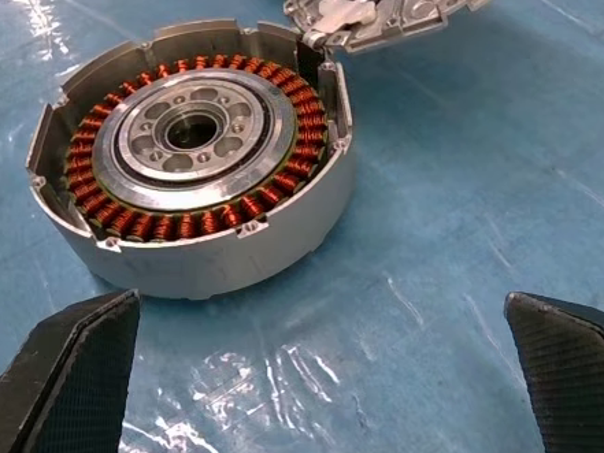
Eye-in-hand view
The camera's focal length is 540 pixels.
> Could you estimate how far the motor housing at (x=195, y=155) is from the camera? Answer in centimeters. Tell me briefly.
The z-distance from the camera to the motor housing at (x=195, y=155) is 15 centimeters.
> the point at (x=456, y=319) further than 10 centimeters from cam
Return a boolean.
true
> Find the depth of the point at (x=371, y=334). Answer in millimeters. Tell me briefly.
The range from the camera to the point at (x=371, y=334) is 143 millimeters.
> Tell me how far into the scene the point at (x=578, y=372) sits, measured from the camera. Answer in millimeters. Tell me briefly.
The point at (x=578, y=372) sits 81 millimeters from the camera.
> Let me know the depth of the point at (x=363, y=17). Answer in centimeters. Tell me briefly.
Looking through the camera, the point at (x=363, y=17) is about 16 centimeters away.
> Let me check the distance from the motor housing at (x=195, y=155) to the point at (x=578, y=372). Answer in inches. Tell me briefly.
distance from the motor housing at (x=195, y=155) to the point at (x=578, y=372) is roughly 4 inches
